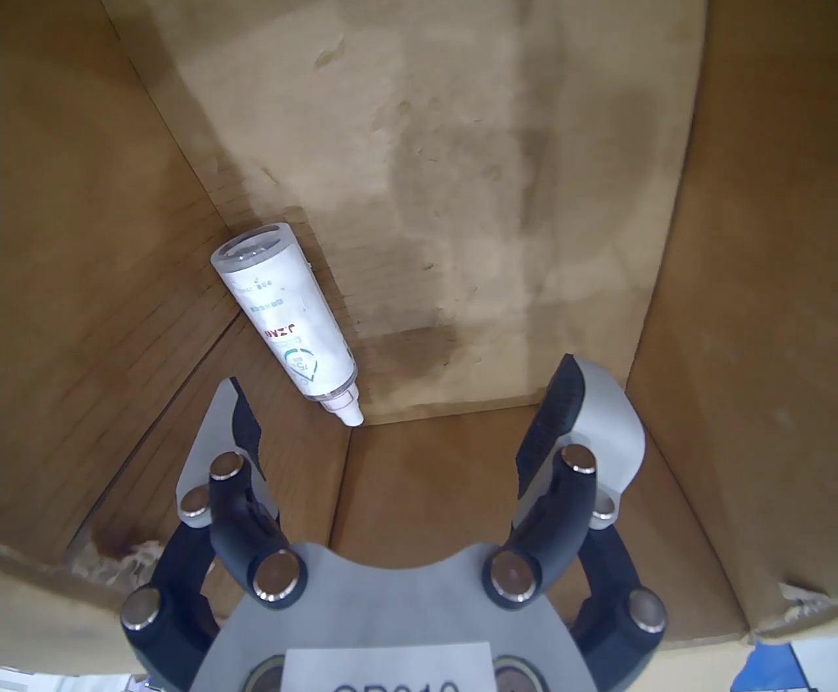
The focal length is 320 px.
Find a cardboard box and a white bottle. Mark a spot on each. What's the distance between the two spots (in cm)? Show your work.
Cardboard box: pixel (98, 229), depth ≈ 10.4 cm
White bottle: pixel (288, 321), depth ≈ 16.4 cm
Offset across the image ≈ 5.4 cm
Depth offset = 16.4 - 10.4 = 6.0 cm
Distance = √(offset across the image² + depth offset²) = √(5.4² + 6.0²) = 8.1 cm
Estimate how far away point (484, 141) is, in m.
0.14
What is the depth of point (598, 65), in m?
0.12
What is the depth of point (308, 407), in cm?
21.8
